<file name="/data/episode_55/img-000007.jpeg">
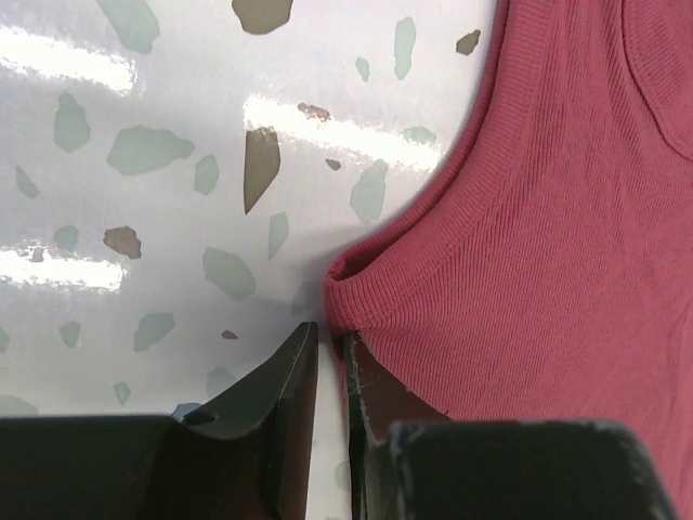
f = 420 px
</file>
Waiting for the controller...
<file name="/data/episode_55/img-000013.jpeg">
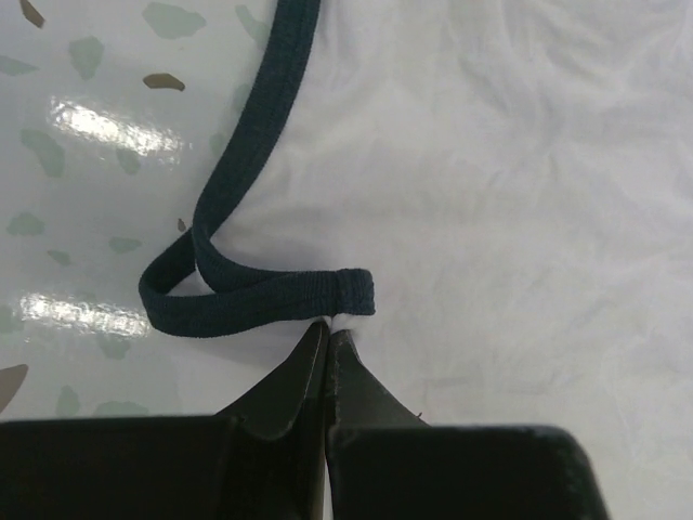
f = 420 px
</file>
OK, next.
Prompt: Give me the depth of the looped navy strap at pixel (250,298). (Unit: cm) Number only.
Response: 16.2

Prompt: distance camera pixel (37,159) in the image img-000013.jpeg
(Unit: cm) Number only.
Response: 15.1

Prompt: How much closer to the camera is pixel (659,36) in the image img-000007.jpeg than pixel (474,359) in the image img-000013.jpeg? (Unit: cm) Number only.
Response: 5.3

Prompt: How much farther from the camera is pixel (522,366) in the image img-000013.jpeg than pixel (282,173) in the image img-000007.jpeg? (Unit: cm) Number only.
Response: 9.3

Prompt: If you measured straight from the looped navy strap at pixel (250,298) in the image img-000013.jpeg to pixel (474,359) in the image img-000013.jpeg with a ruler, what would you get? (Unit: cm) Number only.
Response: 12.1

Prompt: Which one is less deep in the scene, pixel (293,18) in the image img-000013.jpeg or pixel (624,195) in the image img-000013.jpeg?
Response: pixel (293,18) in the image img-000013.jpeg

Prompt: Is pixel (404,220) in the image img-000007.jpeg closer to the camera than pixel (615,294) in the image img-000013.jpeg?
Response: Yes

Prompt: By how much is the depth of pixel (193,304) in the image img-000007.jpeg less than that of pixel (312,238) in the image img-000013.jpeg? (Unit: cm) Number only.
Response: 4.7

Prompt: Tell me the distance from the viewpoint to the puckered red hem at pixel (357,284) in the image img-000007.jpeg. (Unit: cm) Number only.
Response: 14.5

